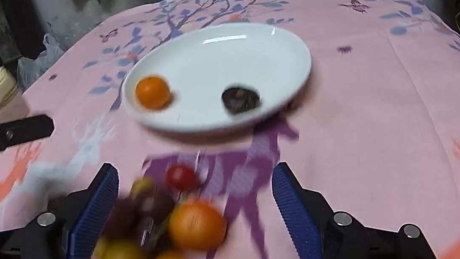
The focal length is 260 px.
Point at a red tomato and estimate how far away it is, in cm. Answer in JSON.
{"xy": [181, 177], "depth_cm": 22.3}
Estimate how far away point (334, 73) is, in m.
0.299
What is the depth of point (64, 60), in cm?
62.9
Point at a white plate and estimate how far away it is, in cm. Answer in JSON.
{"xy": [266, 58], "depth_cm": 36.7}
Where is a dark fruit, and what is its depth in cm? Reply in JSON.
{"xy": [237, 98], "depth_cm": 28.0}
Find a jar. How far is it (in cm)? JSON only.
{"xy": [0, 100], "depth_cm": 34.5}
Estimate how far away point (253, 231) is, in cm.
18.4
